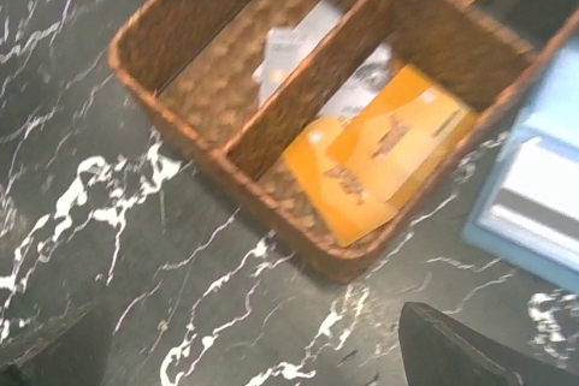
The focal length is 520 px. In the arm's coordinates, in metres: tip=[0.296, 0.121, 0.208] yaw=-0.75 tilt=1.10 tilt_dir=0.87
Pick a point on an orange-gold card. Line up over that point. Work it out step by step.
Orange-gold card: pixel (393, 147)
Spot straight below the gripper: (283, 342)
Gap right in the image ≈ 0.074 m
Gap up in the image ≈ 0.125 m
Image right, in the arm's axes = (cos(yaw), sin(yaw)) = (cos(-0.75), sin(-0.75)) = (0.732, -0.682)
Image up, in the arm's axes = (-sin(yaw), cos(yaw)) = (0.682, 0.732)
Move = gap right × image right + gap up × image up = 0.074 × (0.732, -0.682) + 0.125 × (0.682, 0.732) = (0.139, 0.041) m
Goal = tip + move = (0.296, 0.121) + (0.139, 0.041) = (0.435, 0.162) m
Length of the move = √(0.139² + 0.041²) = 0.145 m
Lined up already (within 0.02 m)? 0.145 ≥ 0.02, so no
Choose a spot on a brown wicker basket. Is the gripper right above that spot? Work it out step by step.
Brown wicker basket: pixel (187, 47)
Spot straight below the gripper: (283, 342)
Gap right in the image ≈ -0.062 m
Gap up in the image ≈ 0.198 m
Image right, in the arm's axes = (cos(yaw), sin(yaw)) = (cos(-0.75), sin(-0.75)) = (0.732, -0.682)
Image up, in the arm's axes = (-sin(yaw), cos(yaw)) = (0.682, 0.732)
Move = gap right × image right + gap up × image up = -0.062 × (0.732, -0.682) + 0.198 × (0.682, 0.732) = (0.090, 0.187) m
Goal = tip + move = (0.296, 0.121) + (0.090, 0.187) = (0.386, 0.308) m
Length of the move = √(0.090² + 0.187²) = 0.208 m
Lined up (within 0.02 m)? 0.208 ≥ 0.02, so no
